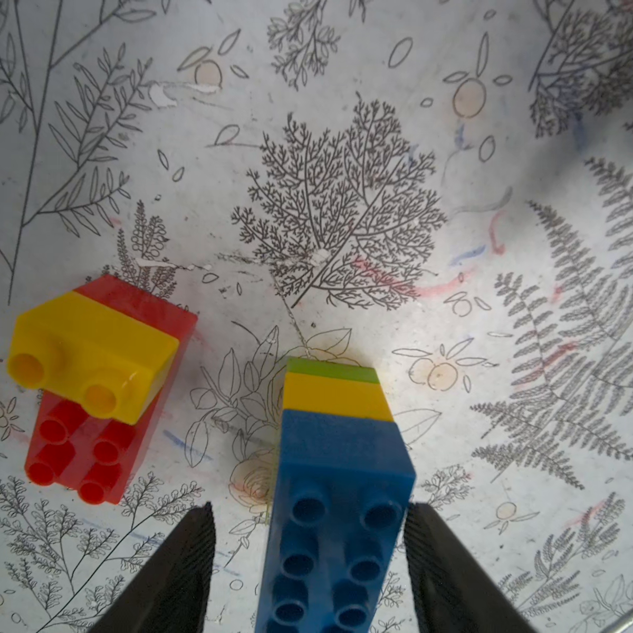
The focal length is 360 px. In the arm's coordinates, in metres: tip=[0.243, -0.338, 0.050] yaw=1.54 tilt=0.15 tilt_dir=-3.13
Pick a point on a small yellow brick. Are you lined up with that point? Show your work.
Small yellow brick: at (334, 398)
Spot straight below the gripper: (305, 520)
Error right in the image ≈ 0.008 m
Error up in the image ≈ 0.024 m
Image right, in the arm's axes = (cos(yaw), sin(yaw)) = (cos(1.54), sin(1.54)) = (0.031, 1.000)
Image up, in the arm's axes = (-sin(yaw), cos(yaw)) = (-1.000, 0.031)
Move = error right · image right + error up · image up = 0.008 · (0.031, 1.000) + 0.024 · (-1.000, 0.031) = (-0.024, 0.009) m
Goal = tip + move = (0.243, -0.338) + (-0.024, 0.009) = (0.219, -0.329) m
Length of the move = √((-0.024)² + 0.009²) = 0.026 m
Lined up (within 0.02 m)? 0.026 ≥ 0.02, so no
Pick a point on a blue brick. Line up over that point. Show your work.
Blue brick: at (340, 492)
Spot straight below the gripper: (305, 520)
Error right in the image ≈ 0.008 m
Error up in the image ≈ 0.017 m
Image right, in the arm's axes = (cos(yaw), sin(yaw)) = (cos(1.54), sin(1.54)) = (0.031, 1.000)
Image up, in the arm's axes = (-sin(yaw), cos(yaw)) = (-1.000, 0.031)
Move = error right · image right + error up · image up = 0.008 · (0.031, 1.000) + 0.017 · (-1.000, 0.031) = (-0.017, 0.009) m
Goal = tip + move = (0.243, -0.338) + (-0.017, 0.009) = (0.226, -0.329) m
Length of the move = √((-0.017)² + 0.009²) = 0.019 m
Lined up before moving (within 0.02 m)? 0.019 < 0.02, so yes
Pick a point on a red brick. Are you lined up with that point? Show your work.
Red brick: at (88, 454)
Spot straight below the gripper: (305, 520)
Error right in the image ≈ -0.068 m
Error up in the image ≈ 0.005 m
Image right, in the arm's axes = (cos(yaw), sin(yaw)) = (cos(1.54), sin(1.54)) = (0.031, 1.000)
Image up, in the arm's axes = (-sin(yaw), cos(yaw)) = (-1.000, 0.031)
Move = error right · image right + error up · image up = -0.068 · (0.031, 1.000) + 0.005 · (-1.000, 0.031) = (-0.007, -0.068) m
Goal = tip + move = (0.243, -0.338) + (-0.007, -0.068) = (0.236, -0.406) m
Length of the move = √((-0.007)² + (-0.068)²) = 0.068 m
Lined up (within 0.02 m)? 0.068 ≥ 0.02, so no
